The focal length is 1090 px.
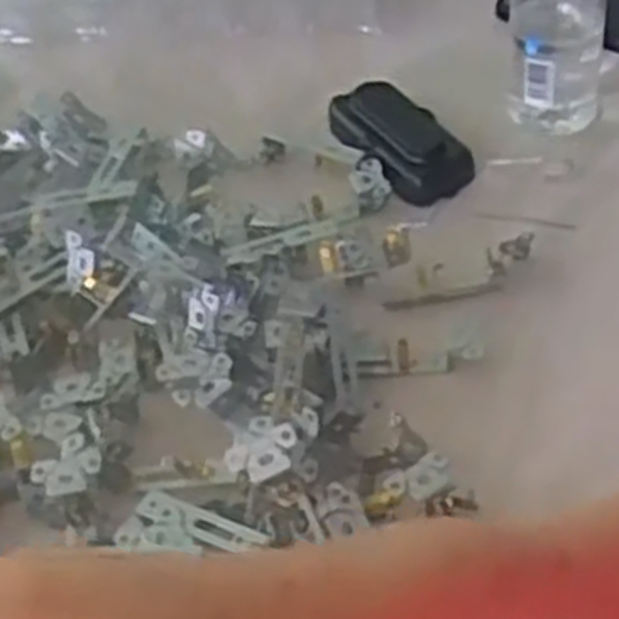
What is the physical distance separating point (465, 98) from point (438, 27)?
9.6 cm

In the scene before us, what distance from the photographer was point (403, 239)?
0.594 m

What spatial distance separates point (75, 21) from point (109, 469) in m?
0.407

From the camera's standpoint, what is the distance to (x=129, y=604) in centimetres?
22.0

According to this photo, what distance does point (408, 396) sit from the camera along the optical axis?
568 millimetres

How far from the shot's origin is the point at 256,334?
1.914 ft

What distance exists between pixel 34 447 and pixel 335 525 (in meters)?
0.160

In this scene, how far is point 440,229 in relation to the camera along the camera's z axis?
2.094 feet

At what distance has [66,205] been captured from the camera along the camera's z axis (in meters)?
0.679

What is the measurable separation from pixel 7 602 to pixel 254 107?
583mm

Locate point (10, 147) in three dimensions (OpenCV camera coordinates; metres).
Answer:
(-0.195, -0.105, 0.746)

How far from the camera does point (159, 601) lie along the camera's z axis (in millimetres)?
223

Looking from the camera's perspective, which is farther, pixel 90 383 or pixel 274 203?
pixel 274 203

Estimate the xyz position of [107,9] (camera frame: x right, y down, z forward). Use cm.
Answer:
(-14.2, -21.2, 80.8)

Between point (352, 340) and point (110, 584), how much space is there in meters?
0.369

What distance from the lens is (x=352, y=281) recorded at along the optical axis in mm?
619

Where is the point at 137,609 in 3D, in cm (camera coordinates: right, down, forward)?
(-3.5, 6.1, 22.0)

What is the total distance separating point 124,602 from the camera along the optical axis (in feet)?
0.722

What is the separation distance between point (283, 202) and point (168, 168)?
0.098m
